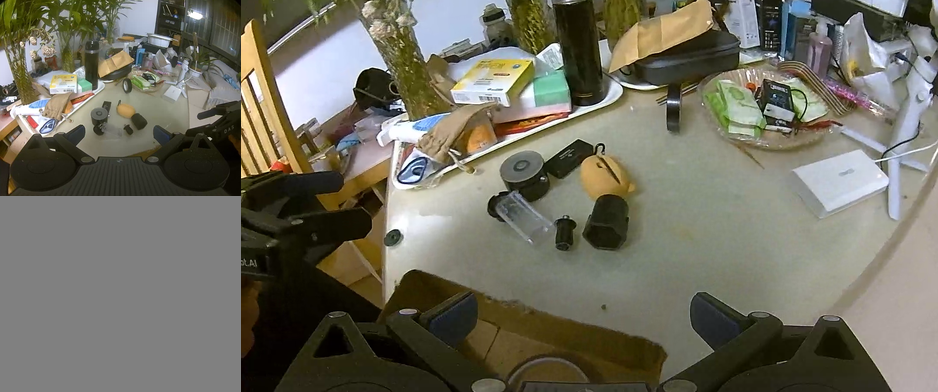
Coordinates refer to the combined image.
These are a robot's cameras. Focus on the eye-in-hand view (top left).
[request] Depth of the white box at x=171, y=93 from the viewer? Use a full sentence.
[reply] The range from the camera to the white box at x=171, y=93 is 55.9 cm.
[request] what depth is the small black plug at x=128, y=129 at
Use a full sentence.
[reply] Along the camera's viewing axis, the small black plug at x=128, y=129 is 35.7 cm out.
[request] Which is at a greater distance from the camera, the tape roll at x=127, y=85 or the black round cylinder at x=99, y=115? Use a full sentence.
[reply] Between the black round cylinder at x=99, y=115 and the tape roll at x=127, y=85, the one that lies farther from the camera is the tape roll.
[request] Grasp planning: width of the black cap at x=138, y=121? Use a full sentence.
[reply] The estimated width of the black cap at x=138, y=121 is 4.1 cm.
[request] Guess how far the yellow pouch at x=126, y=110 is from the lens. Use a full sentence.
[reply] In camera coordinates, the yellow pouch at x=126, y=110 has a depth of 40.1 cm.
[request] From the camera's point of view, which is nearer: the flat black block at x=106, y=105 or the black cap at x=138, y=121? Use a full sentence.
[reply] For the flat black block at x=106, y=105 versus the black cap at x=138, y=121, closer to the camera is the black cap.
